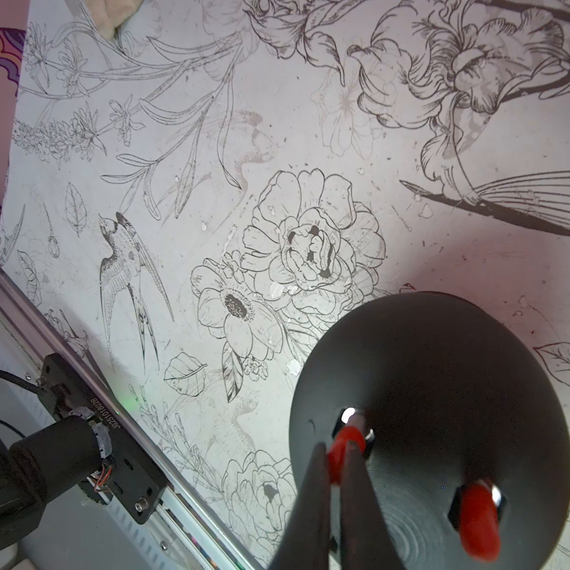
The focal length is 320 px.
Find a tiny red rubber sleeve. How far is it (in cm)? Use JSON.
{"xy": [479, 535], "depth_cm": 8.4}
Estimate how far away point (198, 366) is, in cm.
28.8
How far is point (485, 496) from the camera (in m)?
0.091
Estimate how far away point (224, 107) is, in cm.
23.6
